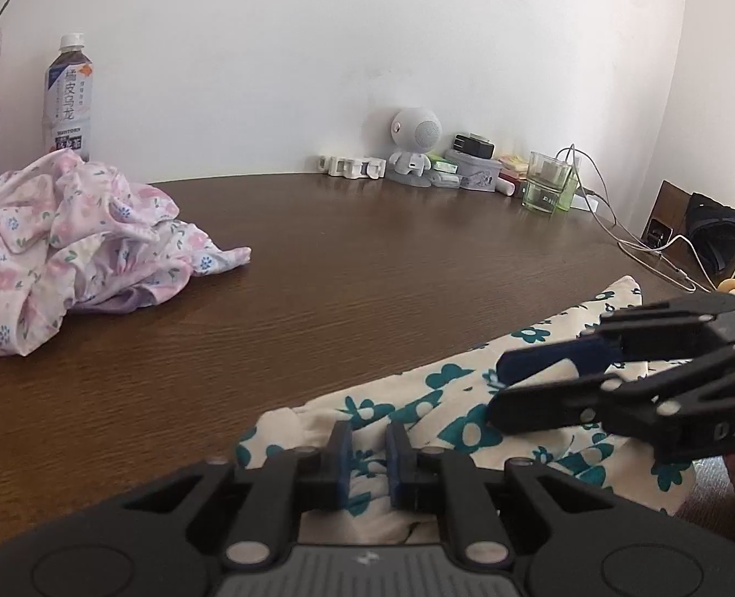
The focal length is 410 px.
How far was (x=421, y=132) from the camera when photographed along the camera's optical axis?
0.630 meters

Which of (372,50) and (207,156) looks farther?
(372,50)

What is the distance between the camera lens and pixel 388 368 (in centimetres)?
23.3

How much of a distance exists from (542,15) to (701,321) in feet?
2.961

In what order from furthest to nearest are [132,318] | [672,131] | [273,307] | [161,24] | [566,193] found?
[672,131] → [566,193] → [161,24] → [273,307] → [132,318]

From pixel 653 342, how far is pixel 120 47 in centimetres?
60.0

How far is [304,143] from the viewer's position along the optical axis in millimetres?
603

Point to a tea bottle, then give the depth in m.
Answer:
[69,102], 0.326 m

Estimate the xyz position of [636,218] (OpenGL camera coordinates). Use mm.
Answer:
(1123, 367, -1413)

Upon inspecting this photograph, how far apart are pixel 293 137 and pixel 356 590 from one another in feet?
2.045

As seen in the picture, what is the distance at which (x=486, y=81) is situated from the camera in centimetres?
72.3

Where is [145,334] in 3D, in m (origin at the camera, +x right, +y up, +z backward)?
(-0.133, -0.019, -0.217)

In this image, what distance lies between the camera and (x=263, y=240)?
0.363m

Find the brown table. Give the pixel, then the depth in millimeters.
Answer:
(315,282), 308 millimeters

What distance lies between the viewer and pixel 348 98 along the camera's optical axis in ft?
1.972

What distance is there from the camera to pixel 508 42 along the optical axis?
0.696 meters

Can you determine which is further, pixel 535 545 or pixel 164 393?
pixel 164 393

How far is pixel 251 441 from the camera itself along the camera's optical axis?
15.4 cm

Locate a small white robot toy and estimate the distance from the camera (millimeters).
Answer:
(416,145), 649 millimeters

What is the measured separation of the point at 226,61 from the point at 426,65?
1.161 feet

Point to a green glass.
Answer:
(549, 184)
